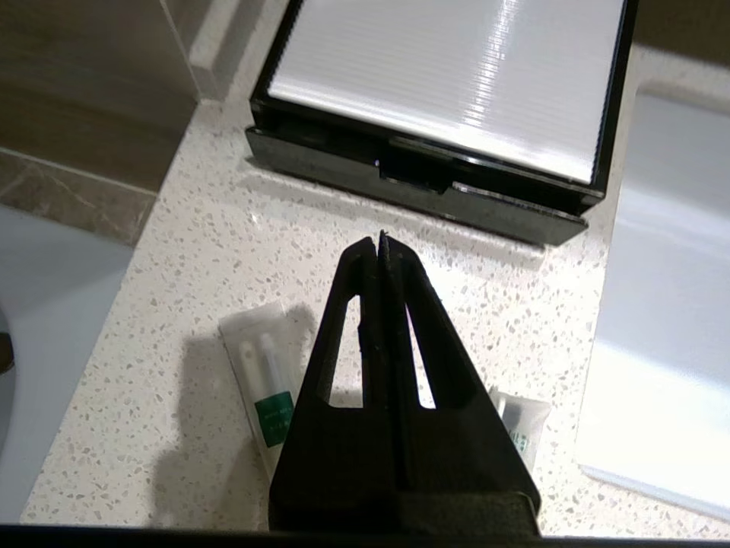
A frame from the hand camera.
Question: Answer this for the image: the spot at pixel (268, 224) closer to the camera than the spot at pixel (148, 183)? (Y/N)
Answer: Y.

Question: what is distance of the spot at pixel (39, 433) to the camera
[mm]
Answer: About 487 millimetres.

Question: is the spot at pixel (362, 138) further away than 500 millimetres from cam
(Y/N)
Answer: N.

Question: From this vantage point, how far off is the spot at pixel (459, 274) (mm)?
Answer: I'd say 331 millimetres.

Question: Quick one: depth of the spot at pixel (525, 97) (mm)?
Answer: Maybe 292 millimetres.

